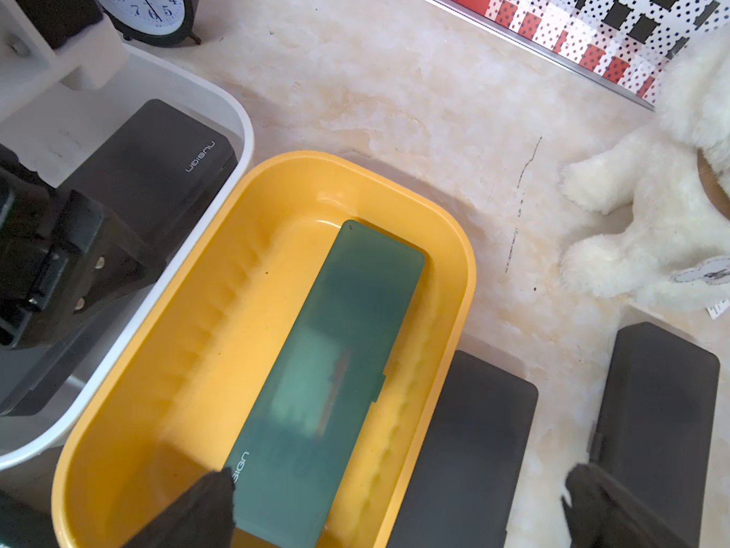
Input: Find the true width of the green case at (337,379). Use m. Answer in a sentence.
Output: The real-world width of the green case at (337,379) is close to 0.068 meters.
Input: Give an estimate of the distance between the green case at (337,379) and the yellow bin at (170,379). Use m. Answer in a sentence.
Output: The estimated distance from the yellow bin at (170,379) to the green case at (337,379) is 0.105 meters.
Input: how far away is the yellow bin at (170,379) from the camera in this shot
Use m. Answer in a sentence.
Output: The distance from the camera to the yellow bin at (170,379) is 0.227 meters.
Input: Which has more distance from the camera: the green case at (337,379) or the table at (436,91)? Answer in a sentence.
Output: Between the green case at (337,379) and the table at (436,91), the one that lies farther from the camera is the table.
